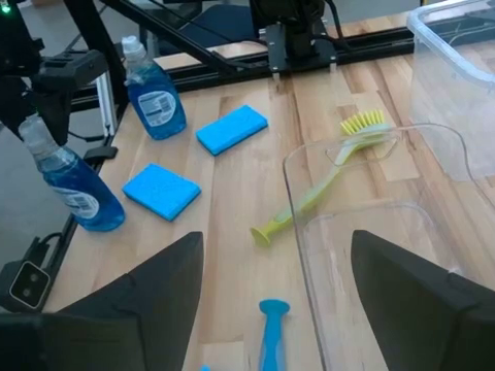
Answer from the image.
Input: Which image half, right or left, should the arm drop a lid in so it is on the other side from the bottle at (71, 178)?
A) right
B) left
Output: A
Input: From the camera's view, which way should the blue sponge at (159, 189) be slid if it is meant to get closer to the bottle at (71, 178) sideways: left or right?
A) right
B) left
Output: B
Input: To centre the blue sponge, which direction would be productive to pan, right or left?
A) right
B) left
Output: B
